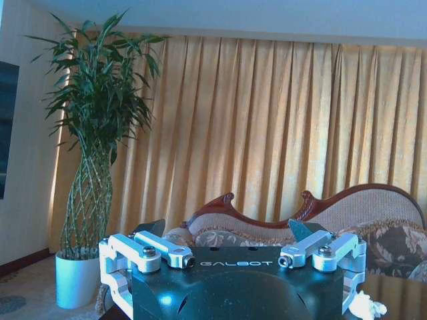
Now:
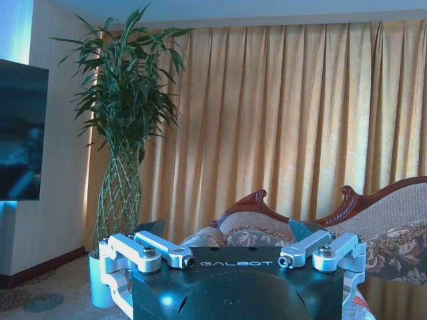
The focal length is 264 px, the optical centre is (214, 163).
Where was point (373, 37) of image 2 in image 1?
[334, 57]
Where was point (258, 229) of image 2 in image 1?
[225, 230]
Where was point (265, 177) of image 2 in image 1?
[233, 181]
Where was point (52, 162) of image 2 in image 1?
[18, 160]
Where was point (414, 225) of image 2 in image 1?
[361, 226]
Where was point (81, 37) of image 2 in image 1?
[55, 37]
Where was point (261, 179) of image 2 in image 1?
[230, 183]
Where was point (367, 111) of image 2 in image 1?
[327, 123]
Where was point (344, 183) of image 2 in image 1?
[305, 188]
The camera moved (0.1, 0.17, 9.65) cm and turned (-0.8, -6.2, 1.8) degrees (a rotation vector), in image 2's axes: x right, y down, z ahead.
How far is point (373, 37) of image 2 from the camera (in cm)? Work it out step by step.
Match in image 1: (334, 57)
Lens distortion: small
With the camera's turn undone = (334, 57) rotated by (0.8, 6.2, -1.8) degrees = (368, 42)
Parallax in x = 368 - 373 = -5 px, too small to triangulate
Estimated depth ≈ 221.7 cm
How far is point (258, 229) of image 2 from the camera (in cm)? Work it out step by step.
Match in image 1: (225, 230)
Lens distortion: small
With the camera's turn undone = (225, 230) rotated by (0.8, 6.2, -1.8) degrees = (256, 226)
Parallax in y = 226 - 229 = -3 px, too small to triangulate
Estimated depth ≈ 163.6 cm
